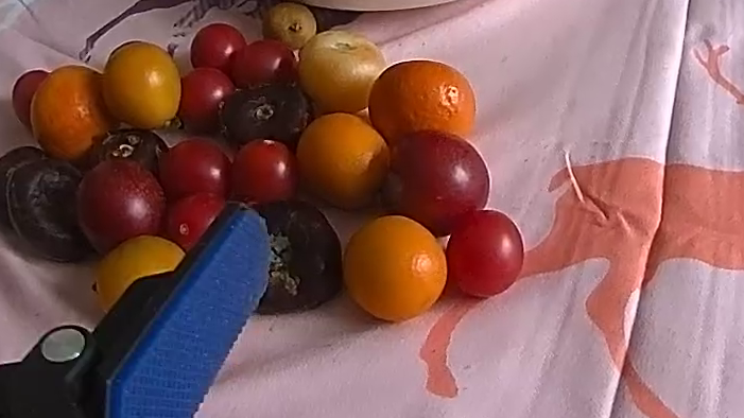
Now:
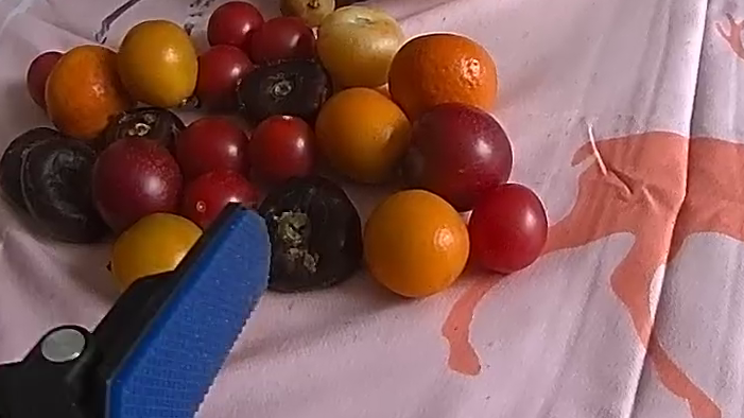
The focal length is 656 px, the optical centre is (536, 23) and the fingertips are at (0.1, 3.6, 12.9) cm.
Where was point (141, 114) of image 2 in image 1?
[125, 135]
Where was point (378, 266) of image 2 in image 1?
[358, 290]
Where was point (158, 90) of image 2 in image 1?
[142, 112]
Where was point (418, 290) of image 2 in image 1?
[397, 313]
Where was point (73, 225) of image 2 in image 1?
[59, 245]
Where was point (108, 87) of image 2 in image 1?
[93, 108]
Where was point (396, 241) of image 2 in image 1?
[375, 264]
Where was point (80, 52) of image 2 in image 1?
[65, 72]
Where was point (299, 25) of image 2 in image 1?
[281, 49]
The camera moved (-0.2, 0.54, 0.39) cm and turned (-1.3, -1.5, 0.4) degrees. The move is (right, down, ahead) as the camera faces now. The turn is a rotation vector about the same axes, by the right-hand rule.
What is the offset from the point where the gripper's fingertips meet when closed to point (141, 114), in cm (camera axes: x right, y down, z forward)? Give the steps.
Same point in image 1: (125, 135)
Lens distortion: too large to triangulate
Estimated depth: about 24.9 cm
Right of the camera: about -17.4 cm
Down from the camera: about 4.0 cm
Offset = (right, down, depth) - fingertips = (-17.4, 4.0, 24.9) - (0.1, 3.6, 12.9) = (-17.5, 0.4, 12.0) cm
Would the fingertips close on that exact spot? no
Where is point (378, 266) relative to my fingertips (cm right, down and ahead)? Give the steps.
Same point in image 1: (358, 290)
Lens distortion: too large to triangulate
Estimated depth: about 20.4 cm
Right of the camera: about -5.3 cm
Down from the camera: about 8.1 cm
Offset = (right, down, depth) - fingertips = (-5.3, 8.1, 20.4) - (0.1, 3.6, 12.9) = (-5.4, 4.5, 7.5) cm
Would the fingertips close on that exact spot? no
